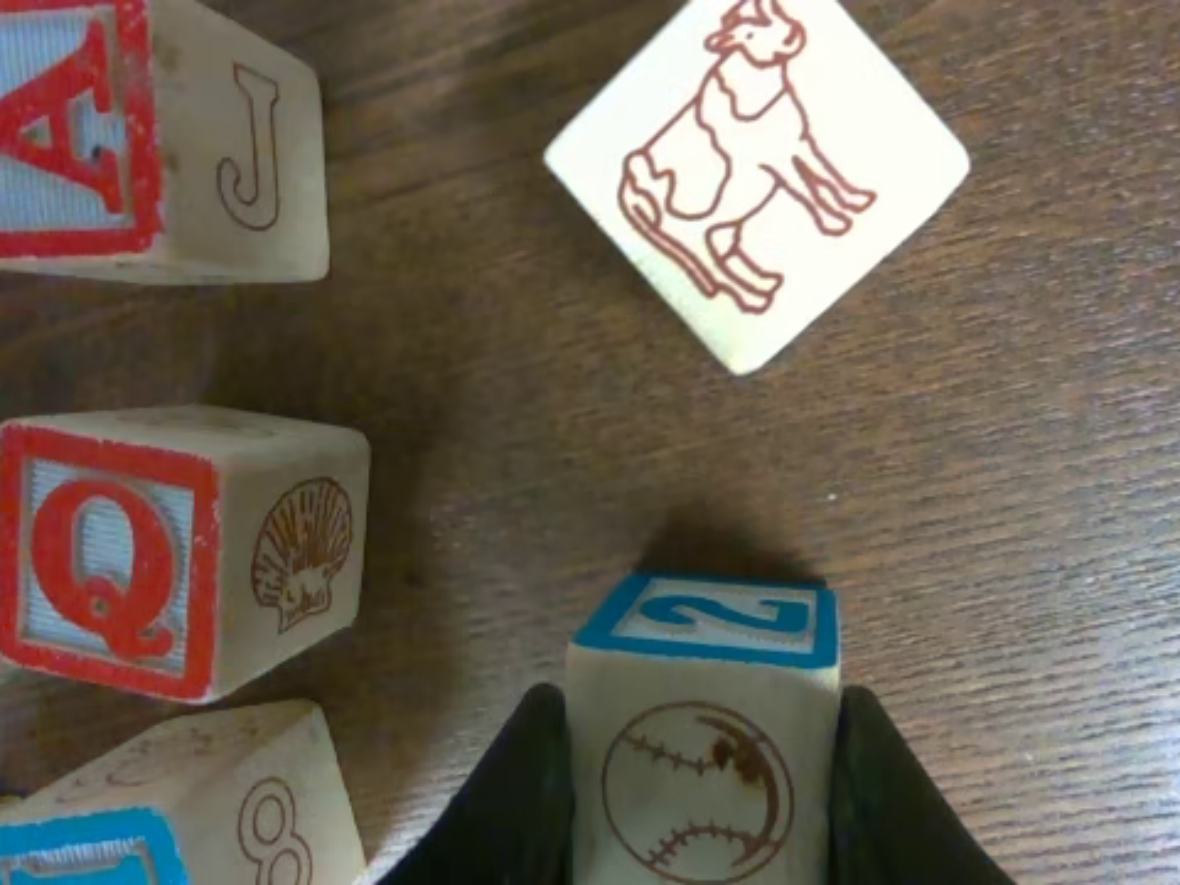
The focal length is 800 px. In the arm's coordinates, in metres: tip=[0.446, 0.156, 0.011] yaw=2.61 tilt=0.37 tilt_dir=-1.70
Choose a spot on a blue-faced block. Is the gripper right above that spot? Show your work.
Blue-faced block: at (701, 679)
Spot straight below the gripper: (696, 732)
Offset right in the picture ~ 0.002 m
Offset up in the picture ~ 0.012 m
Picture right, in the arm's axes = (cos(yaw), sin(yaw)) = (cos(2.61), sin(2.61)) = (-0.862, 0.507)
Picture up, in the arm's axes = (-sin(yaw), cos(yaw)) = (-0.507, -0.862)
Move = offset right * picture right + offset up * picture up = 0.002 * (-0.862, 0.507) + 0.012 * (-0.507, -0.862) = (-0.008, -0.009) m
New position = tip + move = (0.446, 0.156) + (-0.008, -0.009) = (0.438, 0.147) m
Length of the move = sqrt((-0.008)**2 + (-0.009)**2) = 0.012 m
Lined up (within 0.02 m)? 0.012 < 0.02, so yes
